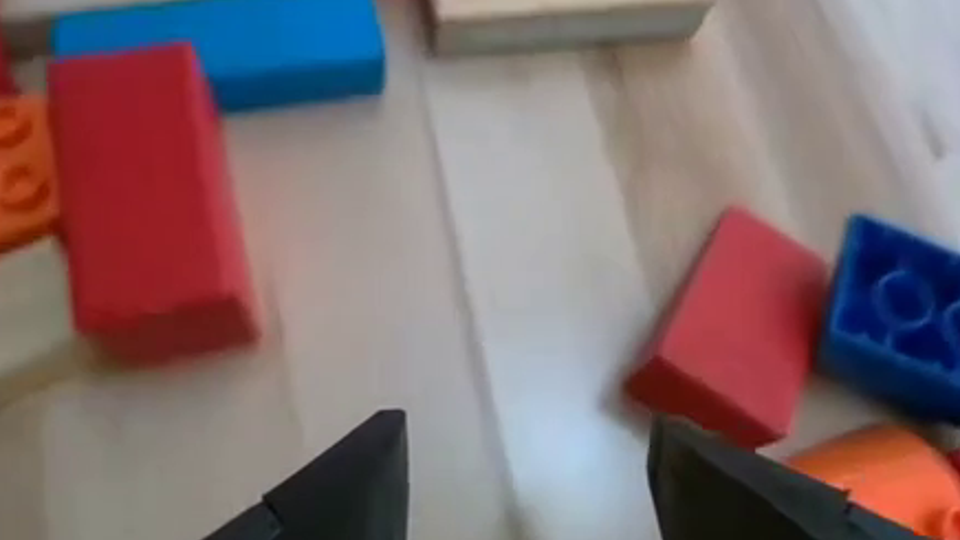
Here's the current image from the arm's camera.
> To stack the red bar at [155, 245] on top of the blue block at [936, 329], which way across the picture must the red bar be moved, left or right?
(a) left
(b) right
b
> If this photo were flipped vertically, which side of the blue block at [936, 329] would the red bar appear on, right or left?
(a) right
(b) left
b
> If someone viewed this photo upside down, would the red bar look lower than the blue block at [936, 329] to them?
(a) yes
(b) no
a
